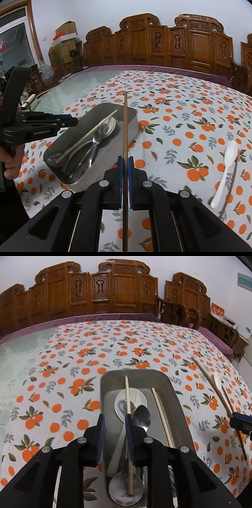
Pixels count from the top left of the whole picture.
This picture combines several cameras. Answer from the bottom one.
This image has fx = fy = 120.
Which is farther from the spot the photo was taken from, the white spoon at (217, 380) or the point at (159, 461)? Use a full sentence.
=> Of the white spoon at (217, 380) and the point at (159, 461), the camera is farther from the white spoon at (217, 380).
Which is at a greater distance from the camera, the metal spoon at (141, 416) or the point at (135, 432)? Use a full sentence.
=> Of the two, the metal spoon at (141, 416) and the point at (135, 432), the farther is the metal spoon at (141, 416).
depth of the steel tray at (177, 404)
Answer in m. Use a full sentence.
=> The z-distance from the camera to the steel tray at (177, 404) is 0.18m.
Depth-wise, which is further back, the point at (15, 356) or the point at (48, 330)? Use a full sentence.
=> Between the point at (15, 356) and the point at (48, 330), the greater distance from the camera belongs to the point at (48, 330).
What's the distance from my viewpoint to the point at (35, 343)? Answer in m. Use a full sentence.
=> In this image, the depth of the point at (35, 343) is roughly 0.38m.
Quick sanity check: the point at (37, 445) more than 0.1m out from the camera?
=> Yes.
